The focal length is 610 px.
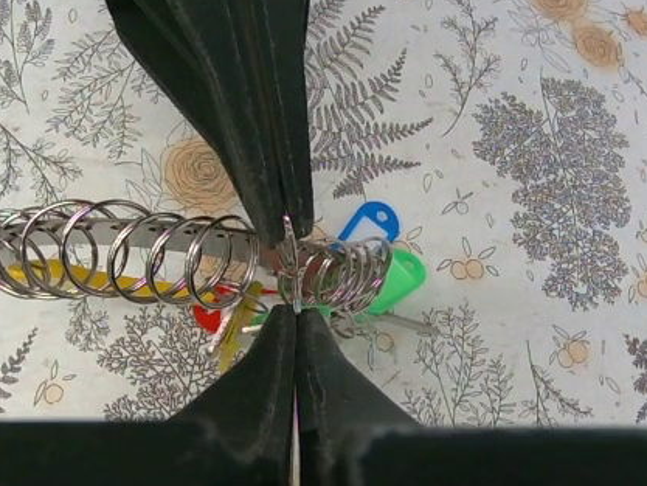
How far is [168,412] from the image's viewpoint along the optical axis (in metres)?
0.243

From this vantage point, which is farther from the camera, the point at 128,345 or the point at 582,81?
the point at 582,81

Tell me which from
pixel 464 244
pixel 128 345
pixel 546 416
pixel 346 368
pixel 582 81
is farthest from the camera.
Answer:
pixel 582 81

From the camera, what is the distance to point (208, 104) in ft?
0.483

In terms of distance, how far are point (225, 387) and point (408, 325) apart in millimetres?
189

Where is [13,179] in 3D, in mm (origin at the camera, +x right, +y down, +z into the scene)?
(-137, -28, 262)

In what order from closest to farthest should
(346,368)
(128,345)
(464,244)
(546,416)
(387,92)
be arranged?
(346,368)
(128,345)
(546,416)
(464,244)
(387,92)

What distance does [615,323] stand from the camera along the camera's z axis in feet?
0.969

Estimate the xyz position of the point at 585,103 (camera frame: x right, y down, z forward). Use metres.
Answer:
(0.144, -0.077, 0.338)

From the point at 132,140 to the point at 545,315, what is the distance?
0.689 ft

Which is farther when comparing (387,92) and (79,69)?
(387,92)

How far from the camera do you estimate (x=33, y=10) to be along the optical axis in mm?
292

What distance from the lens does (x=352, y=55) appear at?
1.047ft

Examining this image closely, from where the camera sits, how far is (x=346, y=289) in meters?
0.174

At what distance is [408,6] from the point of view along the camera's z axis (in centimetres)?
33.7

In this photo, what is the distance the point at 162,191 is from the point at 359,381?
0.197m

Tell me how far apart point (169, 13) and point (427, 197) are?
188 mm

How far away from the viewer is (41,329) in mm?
243

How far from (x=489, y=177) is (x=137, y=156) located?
0.172 m

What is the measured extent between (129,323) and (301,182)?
15.1 centimetres

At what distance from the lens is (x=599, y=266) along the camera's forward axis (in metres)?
0.305

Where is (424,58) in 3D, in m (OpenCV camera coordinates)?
(0.054, -0.099, 0.327)
